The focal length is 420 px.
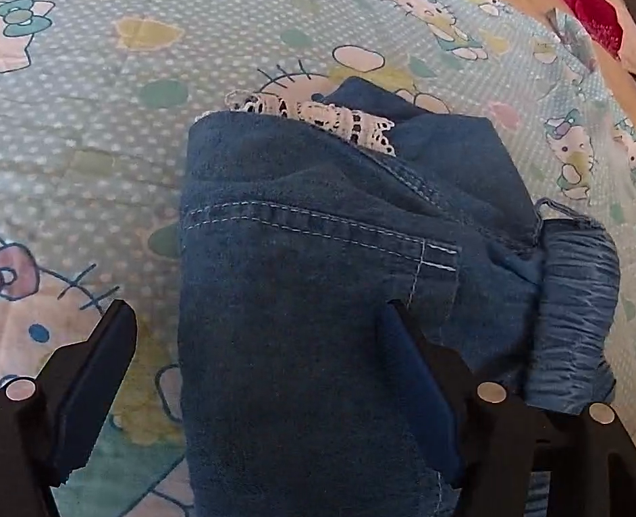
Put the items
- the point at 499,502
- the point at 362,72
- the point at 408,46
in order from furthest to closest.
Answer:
the point at 408,46 → the point at 362,72 → the point at 499,502

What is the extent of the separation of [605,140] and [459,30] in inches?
7.81

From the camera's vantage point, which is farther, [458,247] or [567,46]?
[567,46]

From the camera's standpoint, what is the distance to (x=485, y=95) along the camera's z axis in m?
0.29

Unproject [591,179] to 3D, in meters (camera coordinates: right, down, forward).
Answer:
(0.244, -0.059, 0.303)

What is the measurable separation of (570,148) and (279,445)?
0.34 metres

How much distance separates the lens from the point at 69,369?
72 millimetres

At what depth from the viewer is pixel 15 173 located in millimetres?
120

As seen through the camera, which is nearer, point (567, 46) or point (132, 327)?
point (132, 327)

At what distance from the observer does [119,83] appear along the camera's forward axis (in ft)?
0.51

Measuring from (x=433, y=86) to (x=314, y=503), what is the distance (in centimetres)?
25.0

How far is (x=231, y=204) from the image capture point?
110mm

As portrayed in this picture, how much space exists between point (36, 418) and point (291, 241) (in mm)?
75

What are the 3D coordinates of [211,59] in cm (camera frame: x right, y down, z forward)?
(-5.1, -9.8, 18.3)

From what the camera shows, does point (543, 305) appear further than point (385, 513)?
Yes

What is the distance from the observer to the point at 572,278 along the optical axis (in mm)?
123

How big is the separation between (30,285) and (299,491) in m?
0.10

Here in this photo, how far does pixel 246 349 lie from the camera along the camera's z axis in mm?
101

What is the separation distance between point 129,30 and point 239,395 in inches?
7.14

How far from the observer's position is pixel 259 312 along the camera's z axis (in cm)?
10.3

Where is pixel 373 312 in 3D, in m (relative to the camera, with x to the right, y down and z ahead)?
(0.015, 0.015, 0.113)

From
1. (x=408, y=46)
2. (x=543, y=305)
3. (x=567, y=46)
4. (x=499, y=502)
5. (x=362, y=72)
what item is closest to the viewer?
(x=499, y=502)

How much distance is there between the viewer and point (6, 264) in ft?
0.35
